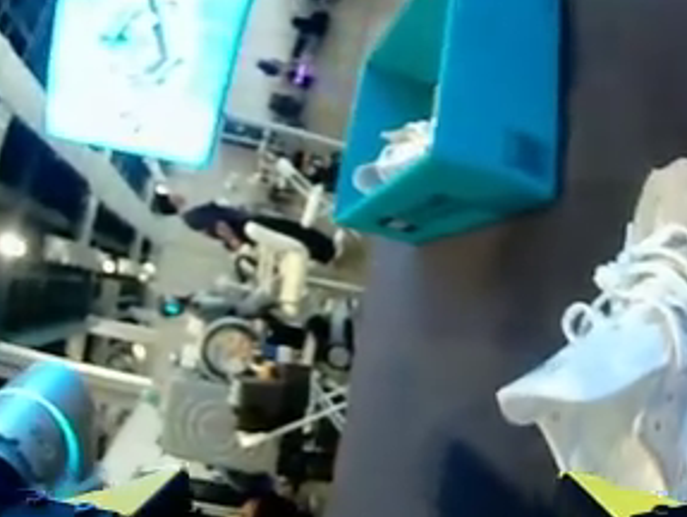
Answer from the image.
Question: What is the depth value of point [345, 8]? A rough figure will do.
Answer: 6.1 m

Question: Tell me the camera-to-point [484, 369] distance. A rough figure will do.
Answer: 0.5 m

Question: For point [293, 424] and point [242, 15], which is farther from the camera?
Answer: point [293, 424]

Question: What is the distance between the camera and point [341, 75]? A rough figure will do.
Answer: 5.7 m

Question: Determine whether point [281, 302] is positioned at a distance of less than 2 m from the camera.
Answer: no

